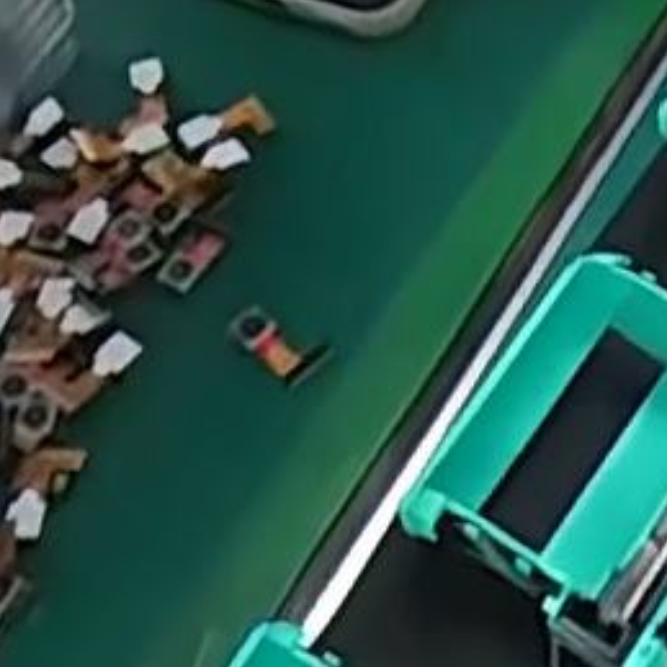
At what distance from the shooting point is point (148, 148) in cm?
39.8

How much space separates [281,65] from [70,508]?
0.130 metres

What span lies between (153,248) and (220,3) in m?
0.084

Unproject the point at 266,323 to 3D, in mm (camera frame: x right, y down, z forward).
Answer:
(-15, -3, 364)

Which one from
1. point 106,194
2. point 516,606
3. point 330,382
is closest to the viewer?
point 516,606

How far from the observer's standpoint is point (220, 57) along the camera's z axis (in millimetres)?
417

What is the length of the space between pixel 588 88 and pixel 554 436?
3.93 inches

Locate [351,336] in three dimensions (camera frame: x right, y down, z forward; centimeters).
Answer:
(0.4, 0.1, 36.0)

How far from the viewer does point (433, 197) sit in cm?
37.9

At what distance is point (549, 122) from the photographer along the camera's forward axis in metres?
0.383

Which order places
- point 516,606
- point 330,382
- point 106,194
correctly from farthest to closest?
point 106,194, point 330,382, point 516,606

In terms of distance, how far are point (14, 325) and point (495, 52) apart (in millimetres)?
137

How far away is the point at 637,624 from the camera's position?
11.69 inches

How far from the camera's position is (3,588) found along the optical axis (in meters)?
0.341

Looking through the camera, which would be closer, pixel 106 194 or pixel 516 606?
pixel 516 606

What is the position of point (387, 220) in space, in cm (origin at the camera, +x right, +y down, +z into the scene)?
(1.3, -2.7, 37.6)

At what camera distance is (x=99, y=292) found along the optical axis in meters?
0.378

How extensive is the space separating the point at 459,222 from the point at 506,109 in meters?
0.036

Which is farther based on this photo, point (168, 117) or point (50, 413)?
point (168, 117)

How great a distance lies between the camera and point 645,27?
406 millimetres

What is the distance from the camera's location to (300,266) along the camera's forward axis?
1.232 ft

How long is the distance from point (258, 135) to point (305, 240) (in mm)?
36

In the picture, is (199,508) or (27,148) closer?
(199,508)
